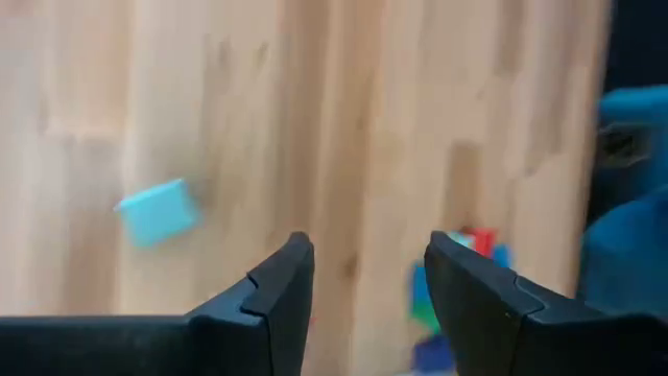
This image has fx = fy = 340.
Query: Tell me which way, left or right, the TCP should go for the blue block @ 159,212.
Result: left
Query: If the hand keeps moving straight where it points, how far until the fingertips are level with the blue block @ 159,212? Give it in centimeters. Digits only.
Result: 9.8
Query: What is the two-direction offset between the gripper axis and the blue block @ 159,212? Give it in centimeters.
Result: left: 12.3 and down: 3.0
